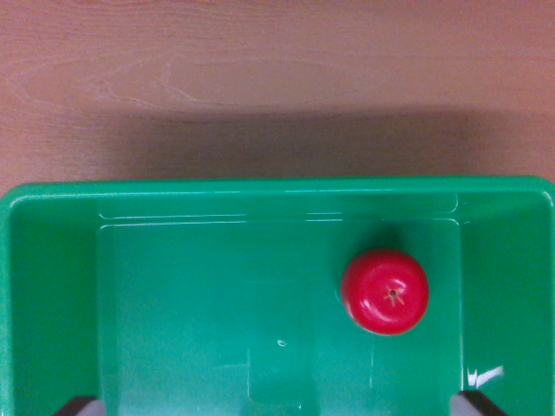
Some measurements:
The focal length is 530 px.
1. Is the glossy red fruit's width bigger than 3.2 cm? Format: JSON
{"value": true}
2. Which is nearest the camera out of the green plastic bin and the glossy red fruit? Format: JSON
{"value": "green plastic bin"}
3. Say the depth of the light wooden table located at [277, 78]. [cm] Format: JSON
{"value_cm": 50.4}
